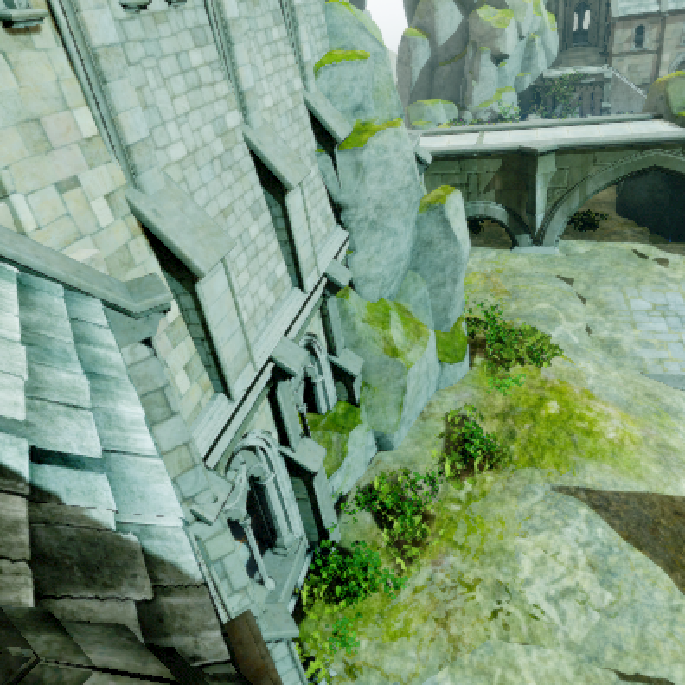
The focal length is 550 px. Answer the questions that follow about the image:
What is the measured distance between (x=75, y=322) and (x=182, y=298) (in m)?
3.06

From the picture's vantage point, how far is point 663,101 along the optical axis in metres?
23.5

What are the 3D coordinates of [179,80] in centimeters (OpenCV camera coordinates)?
(-240, -388, 810)

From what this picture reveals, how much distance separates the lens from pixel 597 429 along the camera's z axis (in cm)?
1486

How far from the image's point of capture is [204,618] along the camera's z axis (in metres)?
2.57

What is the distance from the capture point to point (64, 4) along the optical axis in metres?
6.03

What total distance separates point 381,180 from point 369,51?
3863 mm

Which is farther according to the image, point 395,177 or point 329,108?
point 395,177

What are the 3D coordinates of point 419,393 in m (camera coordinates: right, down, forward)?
(2.17, 1.40, 15.46)

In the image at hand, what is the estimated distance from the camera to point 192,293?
7760mm

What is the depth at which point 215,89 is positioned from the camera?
8989mm

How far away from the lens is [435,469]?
1445cm

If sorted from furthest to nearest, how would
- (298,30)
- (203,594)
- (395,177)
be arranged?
(395,177) > (298,30) > (203,594)

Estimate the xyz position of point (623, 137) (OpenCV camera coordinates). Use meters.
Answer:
(11.50, -8.40, 21.78)

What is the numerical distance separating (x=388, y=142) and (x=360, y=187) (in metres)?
1.29

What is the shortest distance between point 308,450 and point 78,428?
840 centimetres

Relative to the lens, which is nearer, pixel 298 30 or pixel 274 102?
pixel 274 102

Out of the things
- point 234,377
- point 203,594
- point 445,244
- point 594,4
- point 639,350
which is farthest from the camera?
point 594,4

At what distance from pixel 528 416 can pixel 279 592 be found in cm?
800

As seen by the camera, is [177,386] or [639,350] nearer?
[177,386]

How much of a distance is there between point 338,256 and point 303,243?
84.6 inches

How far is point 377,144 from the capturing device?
13.1 meters

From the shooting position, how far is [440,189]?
15.4m
